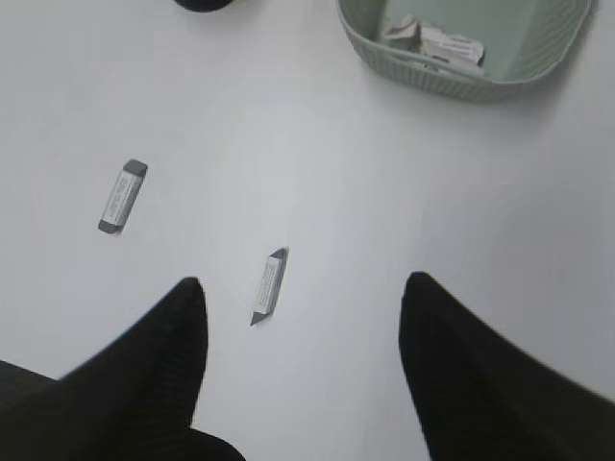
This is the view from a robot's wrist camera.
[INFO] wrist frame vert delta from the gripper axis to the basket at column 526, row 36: up 4.7 cm
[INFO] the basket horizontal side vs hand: right
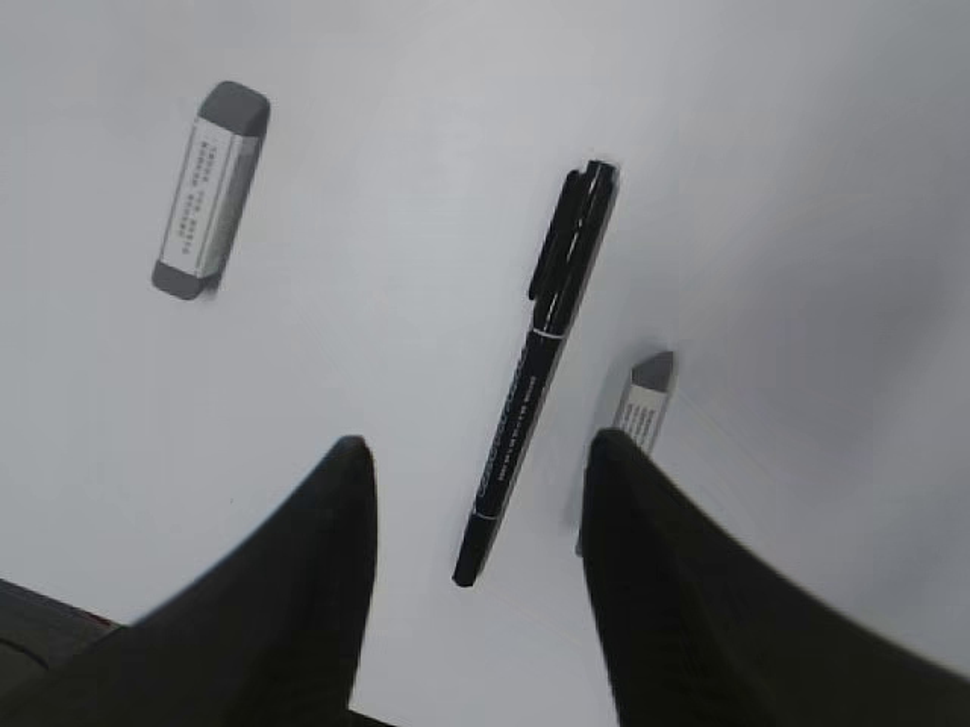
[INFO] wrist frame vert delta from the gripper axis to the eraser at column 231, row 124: up 4.0 cm
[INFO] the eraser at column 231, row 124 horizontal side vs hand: left
